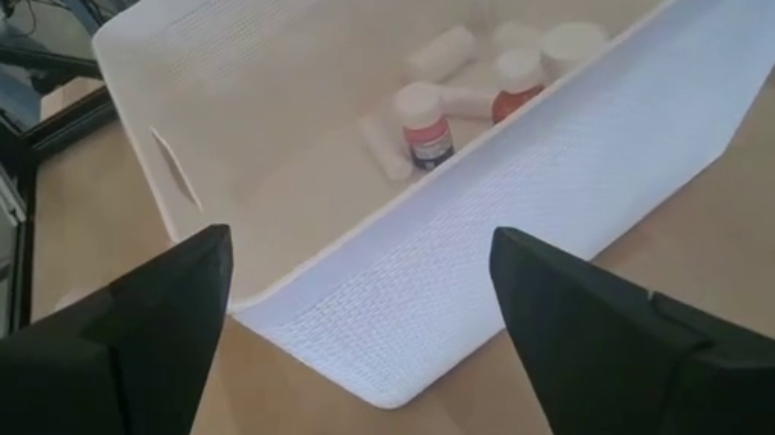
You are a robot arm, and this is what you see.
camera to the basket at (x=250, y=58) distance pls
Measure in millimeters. approx. 456 millimeters
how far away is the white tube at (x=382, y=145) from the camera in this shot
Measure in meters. approx. 0.472 meters
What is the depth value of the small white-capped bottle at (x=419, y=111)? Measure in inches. approx. 16.0 inches
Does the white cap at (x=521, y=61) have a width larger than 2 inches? nope
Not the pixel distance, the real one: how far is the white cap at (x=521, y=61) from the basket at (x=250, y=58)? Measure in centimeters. approx. 23.0 centimeters
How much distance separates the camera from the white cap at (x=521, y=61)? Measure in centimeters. approx. 36.0 centimeters
